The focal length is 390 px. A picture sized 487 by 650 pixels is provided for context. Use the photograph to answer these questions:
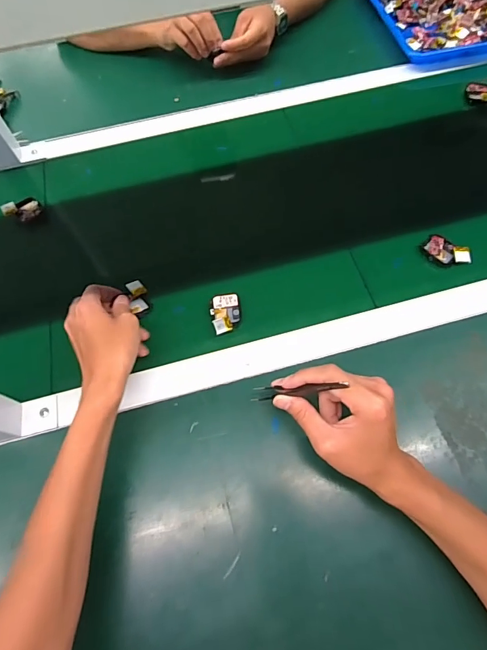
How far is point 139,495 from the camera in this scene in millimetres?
414

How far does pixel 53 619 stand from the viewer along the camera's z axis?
0.300 m

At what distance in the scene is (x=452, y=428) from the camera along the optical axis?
430 mm

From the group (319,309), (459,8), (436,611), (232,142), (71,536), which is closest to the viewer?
(71,536)

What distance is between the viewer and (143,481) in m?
0.420

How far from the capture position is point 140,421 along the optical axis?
0.440 metres

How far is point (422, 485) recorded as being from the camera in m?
0.358

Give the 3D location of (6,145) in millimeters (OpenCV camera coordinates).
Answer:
(-366, -278, 588)

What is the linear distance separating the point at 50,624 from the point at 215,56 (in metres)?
0.775

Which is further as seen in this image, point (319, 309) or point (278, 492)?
point (319, 309)

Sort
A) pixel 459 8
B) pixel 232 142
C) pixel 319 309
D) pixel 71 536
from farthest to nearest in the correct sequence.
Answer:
pixel 459 8 → pixel 232 142 → pixel 319 309 → pixel 71 536

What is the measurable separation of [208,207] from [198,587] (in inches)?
28.68

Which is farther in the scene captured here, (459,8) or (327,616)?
(459,8)

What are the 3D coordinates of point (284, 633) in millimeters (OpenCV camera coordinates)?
(37, 275, 365)

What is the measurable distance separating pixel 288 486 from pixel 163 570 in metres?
0.143

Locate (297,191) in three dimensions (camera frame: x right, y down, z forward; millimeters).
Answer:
(122, -306, 872)

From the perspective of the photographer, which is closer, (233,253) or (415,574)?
(415,574)

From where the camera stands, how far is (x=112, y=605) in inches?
14.83

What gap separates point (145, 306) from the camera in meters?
0.502

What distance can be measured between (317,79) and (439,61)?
0.719ft

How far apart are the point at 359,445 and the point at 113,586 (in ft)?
0.877

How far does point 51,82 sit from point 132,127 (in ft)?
0.701

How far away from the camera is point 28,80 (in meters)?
0.709
